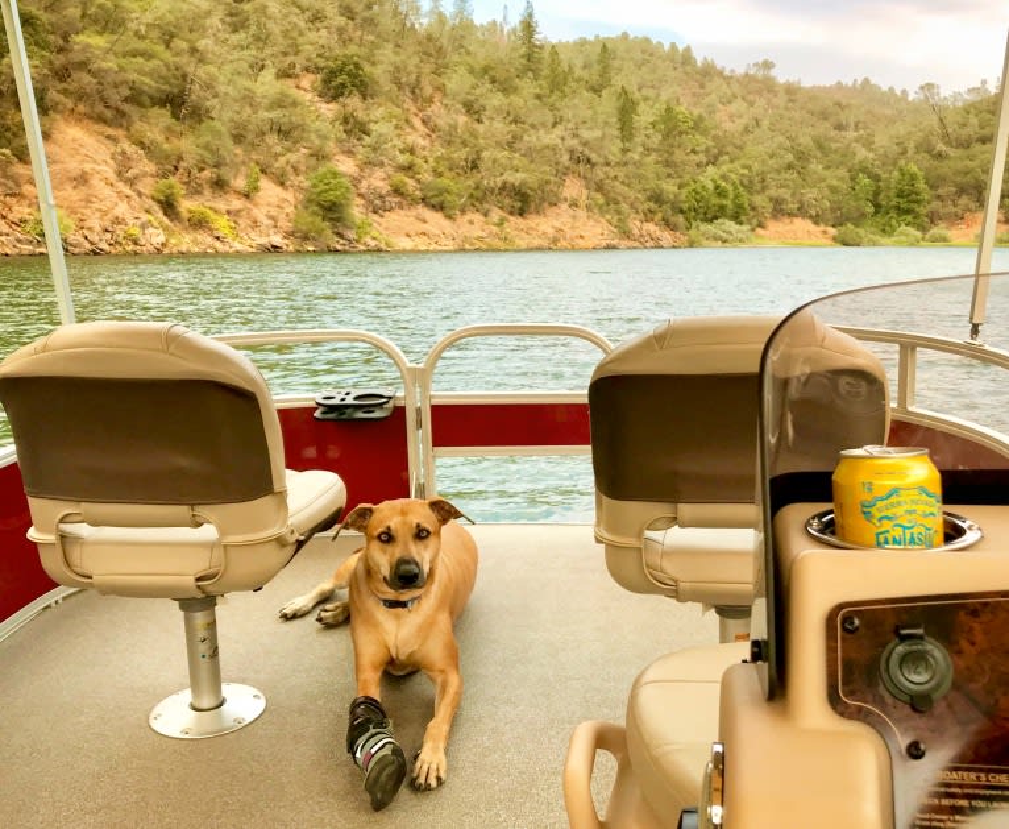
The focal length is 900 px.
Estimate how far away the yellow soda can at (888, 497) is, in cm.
55.1
